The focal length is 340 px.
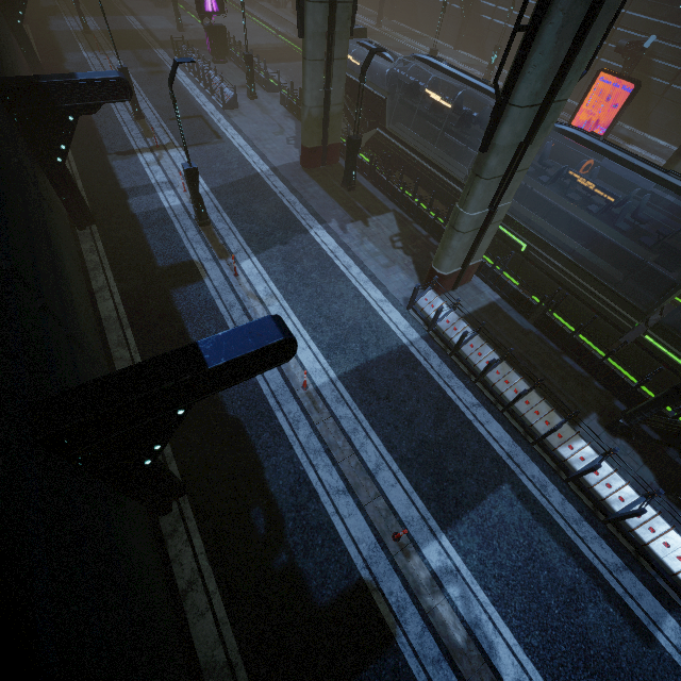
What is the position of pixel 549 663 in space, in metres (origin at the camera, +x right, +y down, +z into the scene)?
(4.41, 6.81, 7.18)

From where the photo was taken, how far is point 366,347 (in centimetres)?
1167

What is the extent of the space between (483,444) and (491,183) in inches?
301

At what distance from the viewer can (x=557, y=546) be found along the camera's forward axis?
8.54 m

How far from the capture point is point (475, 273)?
574 inches

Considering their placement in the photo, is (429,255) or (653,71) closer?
(429,255)

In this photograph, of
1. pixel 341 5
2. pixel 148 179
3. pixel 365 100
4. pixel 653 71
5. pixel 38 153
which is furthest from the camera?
pixel 653 71

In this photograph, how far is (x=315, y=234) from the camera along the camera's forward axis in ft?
49.7

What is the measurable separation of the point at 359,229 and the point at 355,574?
517 inches

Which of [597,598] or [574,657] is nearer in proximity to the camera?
[574,657]

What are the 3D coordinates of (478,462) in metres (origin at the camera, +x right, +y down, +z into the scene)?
(3.90, 3.45, 9.63)

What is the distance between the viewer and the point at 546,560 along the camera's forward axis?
27.3ft

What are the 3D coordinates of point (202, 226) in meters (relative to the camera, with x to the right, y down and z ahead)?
(-5.91, -4.91, 14.60)

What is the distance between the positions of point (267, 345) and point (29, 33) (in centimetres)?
4015

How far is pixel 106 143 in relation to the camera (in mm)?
18078

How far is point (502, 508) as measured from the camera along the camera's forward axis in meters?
8.96

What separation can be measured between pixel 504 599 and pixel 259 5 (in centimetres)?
5894

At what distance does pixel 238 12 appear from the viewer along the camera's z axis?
4197 cm

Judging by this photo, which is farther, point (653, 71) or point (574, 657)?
point (653, 71)

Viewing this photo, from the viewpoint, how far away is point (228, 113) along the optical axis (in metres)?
21.8

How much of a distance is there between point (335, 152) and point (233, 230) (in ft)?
25.9

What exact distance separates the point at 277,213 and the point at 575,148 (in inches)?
755

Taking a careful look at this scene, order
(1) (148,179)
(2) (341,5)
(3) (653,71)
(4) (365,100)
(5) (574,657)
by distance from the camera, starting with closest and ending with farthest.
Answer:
(5) (574,657), (2) (341,5), (1) (148,179), (4) (365,100), (3) (653,71)
